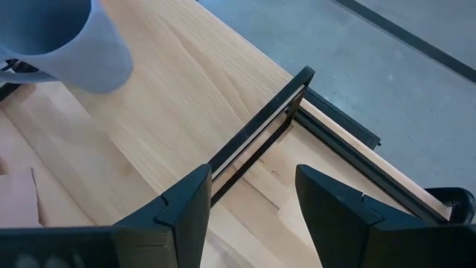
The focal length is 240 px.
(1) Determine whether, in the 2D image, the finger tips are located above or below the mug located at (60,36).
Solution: below
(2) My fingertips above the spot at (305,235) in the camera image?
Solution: yes
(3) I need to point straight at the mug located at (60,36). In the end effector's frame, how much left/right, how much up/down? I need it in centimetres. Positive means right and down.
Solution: (-19.6, -6.4)
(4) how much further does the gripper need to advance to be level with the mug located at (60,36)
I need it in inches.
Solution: 6.9
